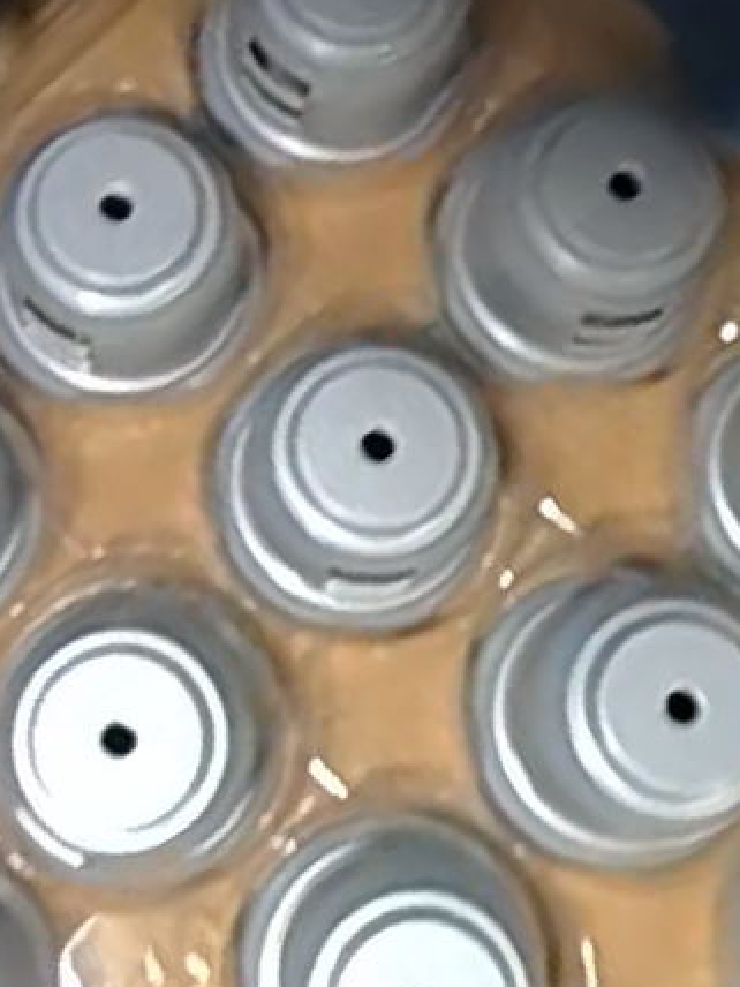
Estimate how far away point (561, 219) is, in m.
0.526
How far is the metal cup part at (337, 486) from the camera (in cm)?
54.3
